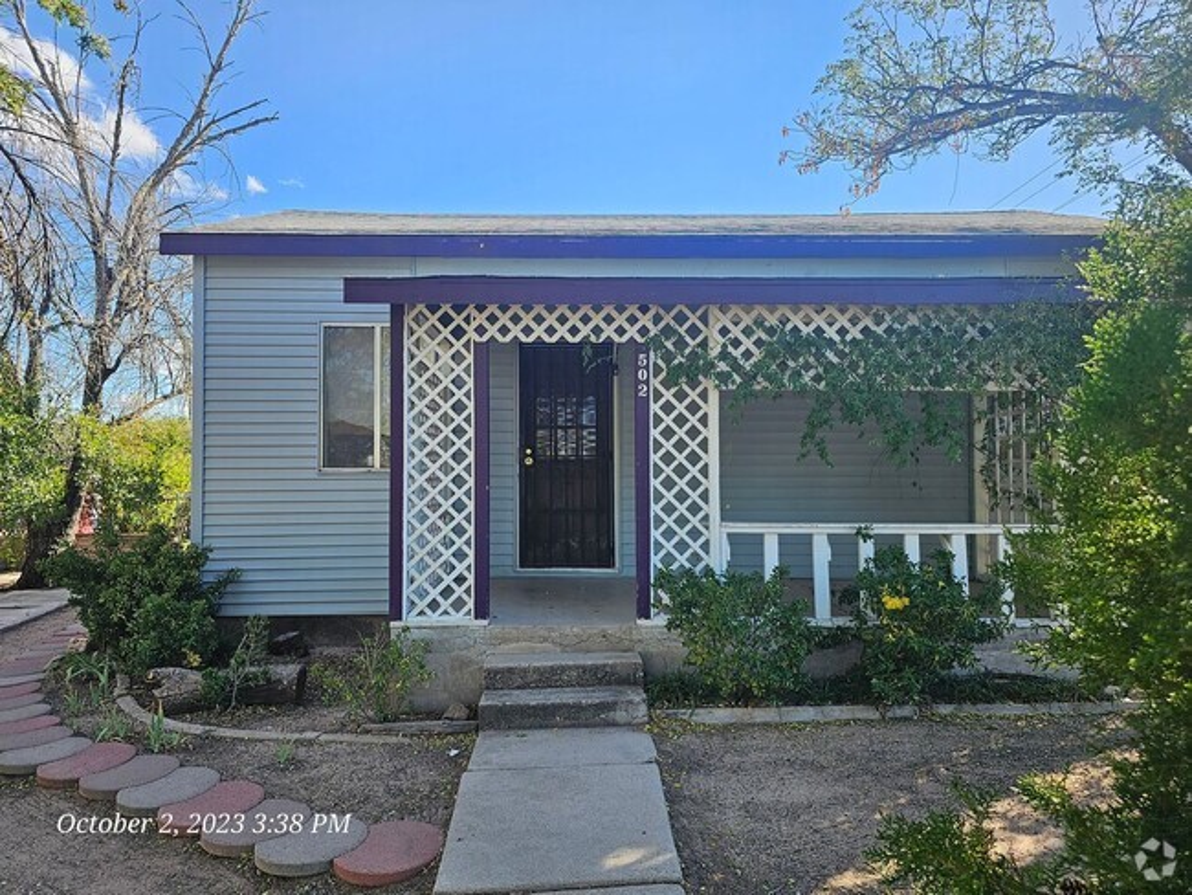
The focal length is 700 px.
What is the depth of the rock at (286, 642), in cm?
569.1
